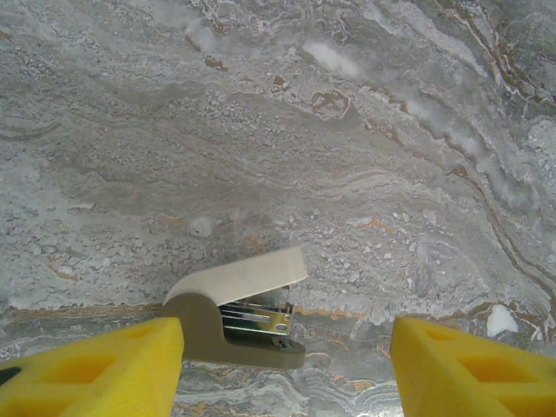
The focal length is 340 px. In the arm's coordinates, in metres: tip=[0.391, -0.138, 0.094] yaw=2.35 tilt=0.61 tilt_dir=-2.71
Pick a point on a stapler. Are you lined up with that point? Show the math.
Stapler: at (230, 330)
Where the gripper would land, going straight down: (256, 306)
Error right in the image ≈ -0.012 m
Error up in the image ≈ -0.009 m
Image right, in the arm's axes = (cos(yaw), sin(yaw)) = (cos(2.35), sin(2.35)) = (-0.703, 0.711)
Image up, in the arm's axes = (-sin(yaw), cos(yaw)) = (-0.711, -0.703)
Move = error right × image right + error up × image up = -0.012 × (-0.703, 0.711) + (-0.009) × (-0.711, -0.703) = (0.015, -0.002) m
Goal = tip + move = (0.391, -0.138) + (0.015, -0.002) = (0.406, -0.140) m
Distance to move = √(0.015² + (-0.002)²) = 0.015 m
Lined up (within 0.02 m)? 0.015 < 0.02, so yes
